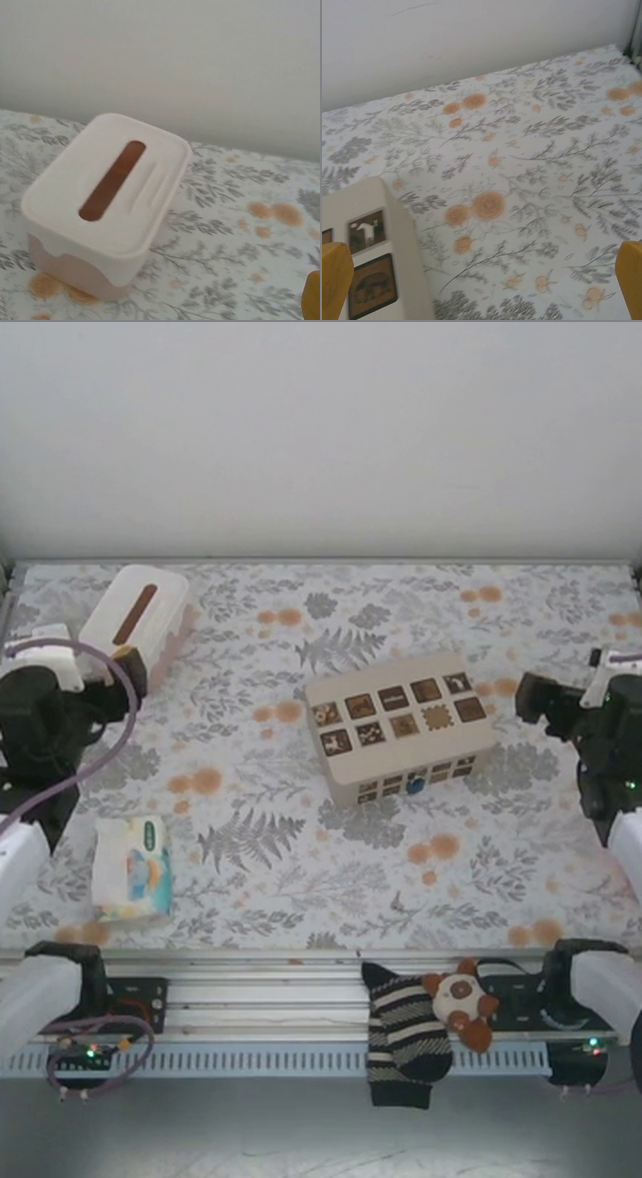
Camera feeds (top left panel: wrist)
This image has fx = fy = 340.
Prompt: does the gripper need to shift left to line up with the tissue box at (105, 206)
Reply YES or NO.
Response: YES

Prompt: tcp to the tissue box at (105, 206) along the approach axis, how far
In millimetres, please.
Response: around 206 millimetres

